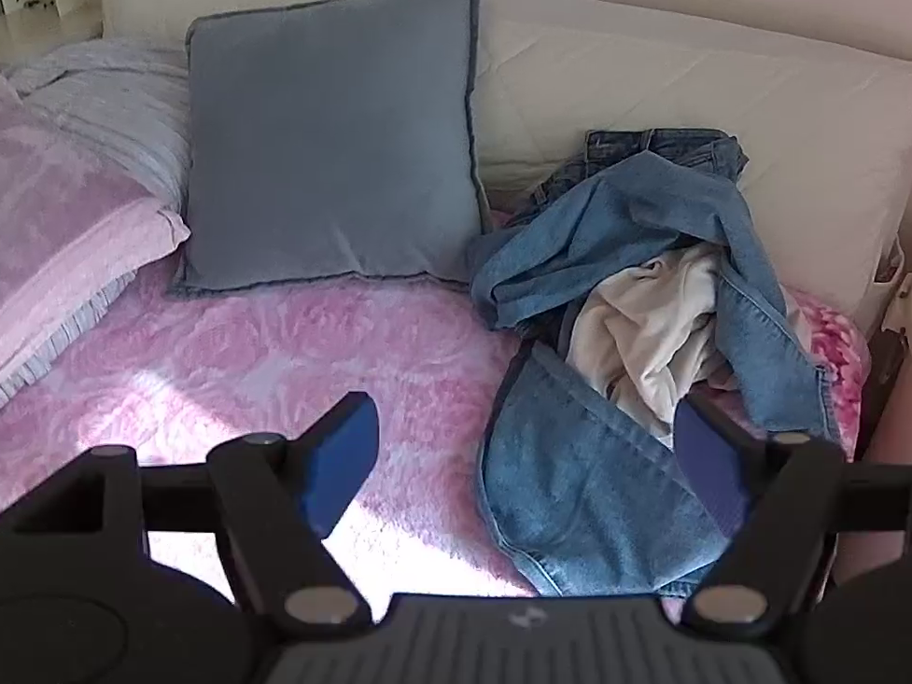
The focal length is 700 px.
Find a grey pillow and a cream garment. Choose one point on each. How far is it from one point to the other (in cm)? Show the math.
Grey pillow: at (330, 119), depth ~ 79.7 cm
Cream garment: at (646, 326), depth ~ 59.7 cm
Offset in the image plane ~ 40.1 cm
Depth offset = 79.7 - 59.7 = 20.0 cm
Distance = sqrt(offset in the image plane**2 + depth offset**2) = sqrt(40.1**2 + 20.0**2) = 44.8 cm
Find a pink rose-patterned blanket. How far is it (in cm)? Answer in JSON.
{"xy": [169, 376], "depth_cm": 70.3}
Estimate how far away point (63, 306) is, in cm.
65.9
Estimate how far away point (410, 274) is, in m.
0.816
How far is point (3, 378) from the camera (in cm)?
59.1
